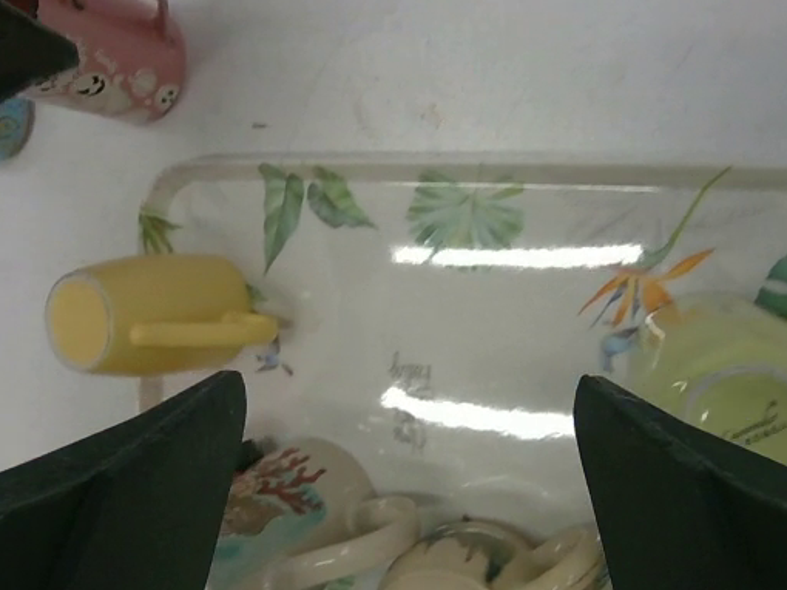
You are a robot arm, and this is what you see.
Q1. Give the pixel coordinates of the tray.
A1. (x=409, y=386)

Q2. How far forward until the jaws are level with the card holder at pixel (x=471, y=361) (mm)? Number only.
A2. not found

